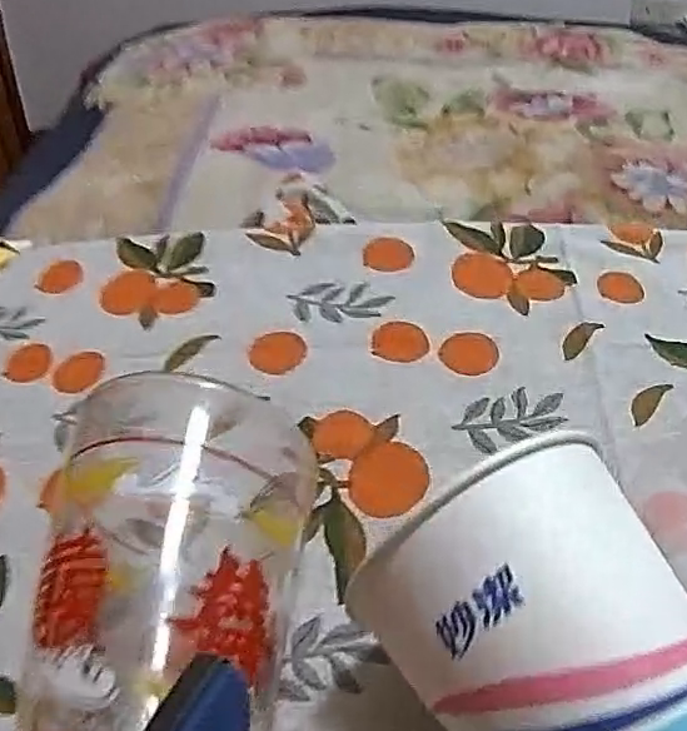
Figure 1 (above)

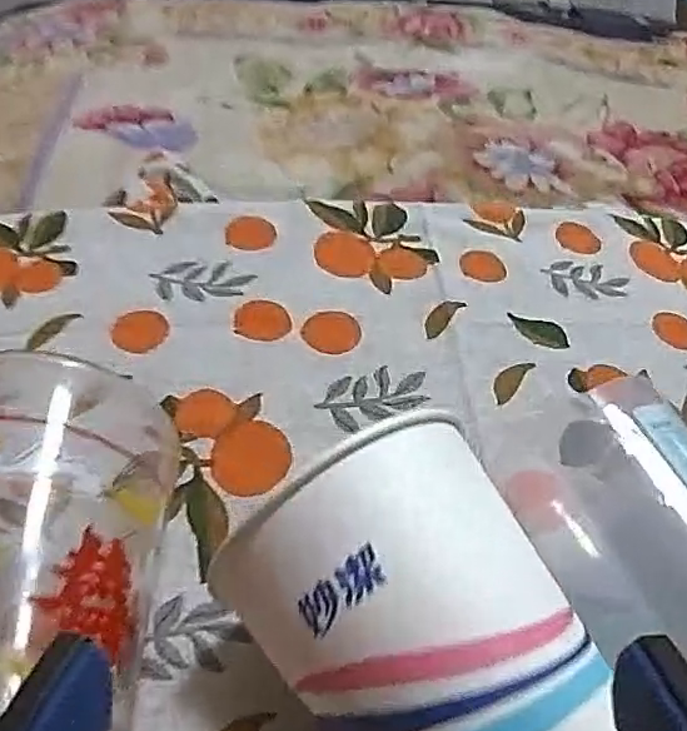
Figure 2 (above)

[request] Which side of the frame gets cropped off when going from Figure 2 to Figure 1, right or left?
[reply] right
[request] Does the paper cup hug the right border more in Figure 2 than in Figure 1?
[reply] no
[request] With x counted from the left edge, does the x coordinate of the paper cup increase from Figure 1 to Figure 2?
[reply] no
